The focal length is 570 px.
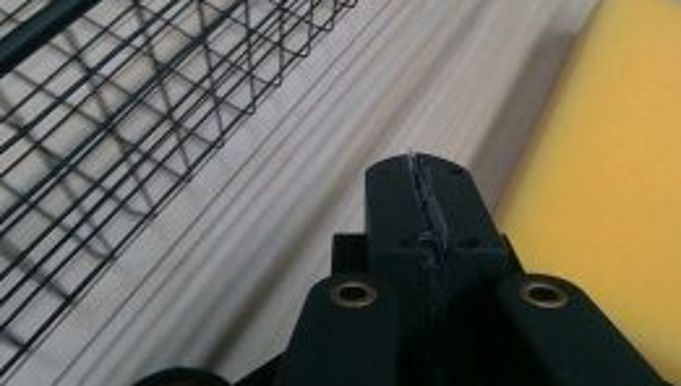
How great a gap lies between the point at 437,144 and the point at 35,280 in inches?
4.39

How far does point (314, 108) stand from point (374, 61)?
2.7cm

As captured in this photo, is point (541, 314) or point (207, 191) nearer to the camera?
point (541, 314)

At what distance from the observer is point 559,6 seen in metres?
0.20

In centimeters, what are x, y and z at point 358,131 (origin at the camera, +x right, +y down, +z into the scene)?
(0.6, -1.8, 16.6)

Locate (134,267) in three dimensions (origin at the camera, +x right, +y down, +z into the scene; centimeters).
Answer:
(-5.1, 1.8, 14.3)

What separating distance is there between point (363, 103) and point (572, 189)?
2.63 inches

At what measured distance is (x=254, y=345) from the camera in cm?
13.8

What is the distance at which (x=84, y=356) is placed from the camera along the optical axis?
13.4 centimetres

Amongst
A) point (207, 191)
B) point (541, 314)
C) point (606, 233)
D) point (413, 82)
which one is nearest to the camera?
point (541, 314)

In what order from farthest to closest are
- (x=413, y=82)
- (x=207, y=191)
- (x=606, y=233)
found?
(x=413, y=82) → (x=207, y=191) → (x=606, y=233)

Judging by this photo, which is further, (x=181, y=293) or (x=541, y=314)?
(x=181, y=293)

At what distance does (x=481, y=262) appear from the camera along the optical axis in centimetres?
7.6

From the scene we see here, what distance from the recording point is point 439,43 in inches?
7.23

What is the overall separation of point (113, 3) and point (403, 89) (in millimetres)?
94

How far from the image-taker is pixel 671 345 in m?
0.12

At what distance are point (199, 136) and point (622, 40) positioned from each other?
4.81 inches

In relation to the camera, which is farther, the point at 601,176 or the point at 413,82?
the point at 413,82

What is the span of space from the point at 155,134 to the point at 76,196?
0.03 metres

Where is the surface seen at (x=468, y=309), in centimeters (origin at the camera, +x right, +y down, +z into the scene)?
(1.8, 1.6, 7.8)

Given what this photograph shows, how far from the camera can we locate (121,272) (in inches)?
5.61

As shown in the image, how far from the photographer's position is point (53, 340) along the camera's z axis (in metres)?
0.14

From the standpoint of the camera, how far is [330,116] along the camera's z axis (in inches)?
6.60
